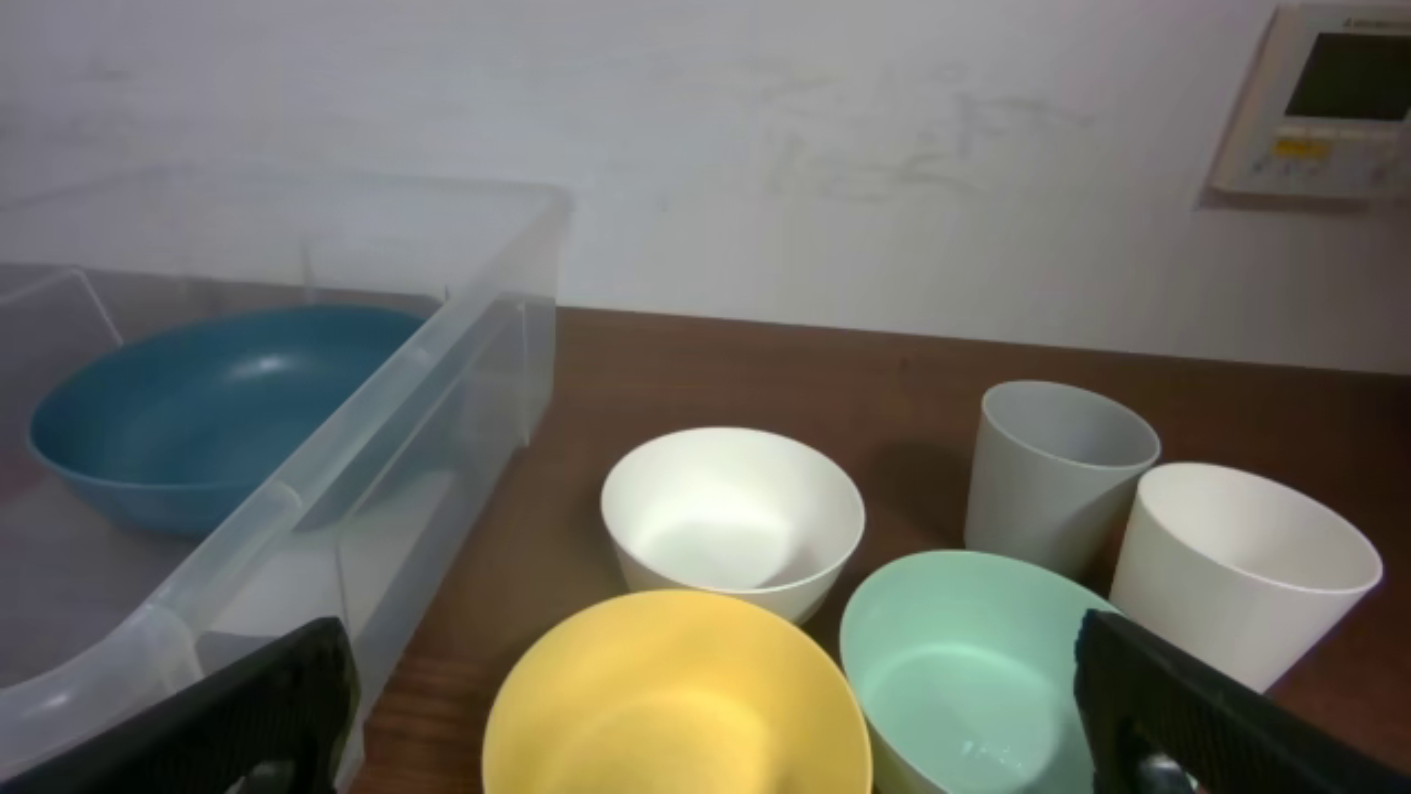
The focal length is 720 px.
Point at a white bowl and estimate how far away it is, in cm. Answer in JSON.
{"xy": [733, 508], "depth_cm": 38.0}
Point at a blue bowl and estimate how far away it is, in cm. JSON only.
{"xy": [164, 431], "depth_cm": 39.6}
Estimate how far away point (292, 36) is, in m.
0.546
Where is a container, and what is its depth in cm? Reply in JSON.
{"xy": [155, 250], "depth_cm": 44.1}
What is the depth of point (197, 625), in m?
0.149
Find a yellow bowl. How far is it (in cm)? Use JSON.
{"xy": [673, 695], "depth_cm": 27.9}
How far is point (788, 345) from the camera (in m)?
0.585
